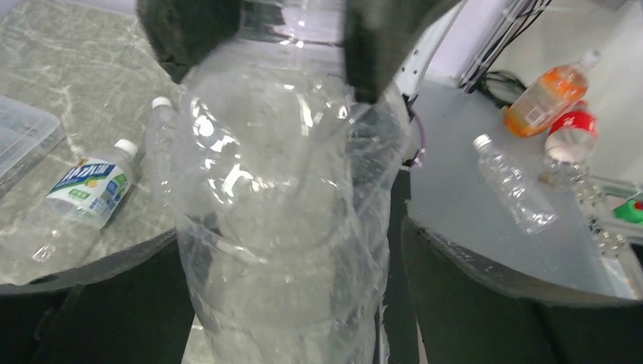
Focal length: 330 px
width of the orange bottle seen at (550, 95) (cm)? A rough figure will do. Reply in plain English. Answer: 9 cm, roughly.
how far the orange bottle seen at (550, 95) from the blue-and-white label seen at (87, 189)
(Unit: cm) A rough figure will do. Reply in plain English. Answer: About 83 cm.
Which is at a greater distance from the camera, the blue-and-white label seen at (87, 189) or the orange bottle seen at (550, 95)? Reply in plain English. Answer: The orange bottle is more distant.
